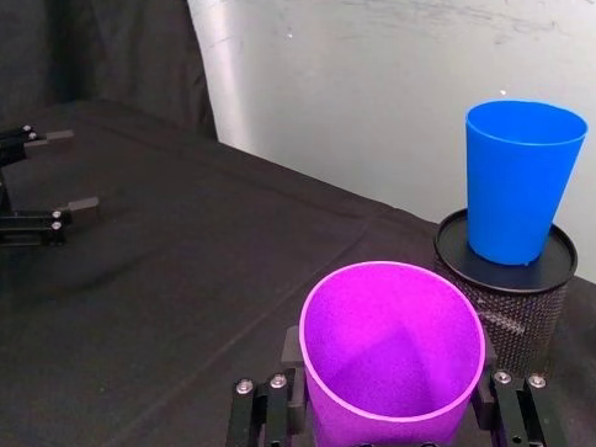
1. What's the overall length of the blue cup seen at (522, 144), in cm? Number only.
9.6
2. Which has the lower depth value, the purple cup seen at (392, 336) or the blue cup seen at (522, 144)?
purple cup
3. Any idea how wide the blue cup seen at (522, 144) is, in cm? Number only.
5.1
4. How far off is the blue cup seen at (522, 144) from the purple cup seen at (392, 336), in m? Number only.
0.122
